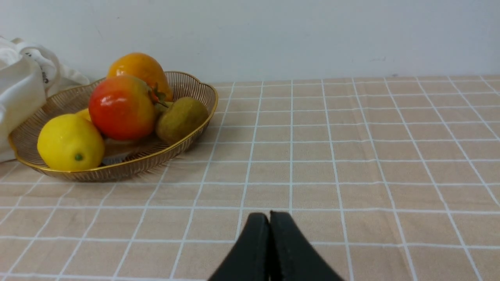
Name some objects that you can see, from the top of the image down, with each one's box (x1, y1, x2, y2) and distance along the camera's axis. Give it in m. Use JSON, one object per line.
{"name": "white cloth bag", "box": [0, 36, 89, 162], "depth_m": 0.435}
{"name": "orange fruit", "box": [107, 52, 173, 102], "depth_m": 0.479}
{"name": "brown wicker basket", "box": [9, 71, 218, 181], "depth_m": 0.417}
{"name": "green pear", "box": [155, 97, 209, 146], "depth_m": 0.404}

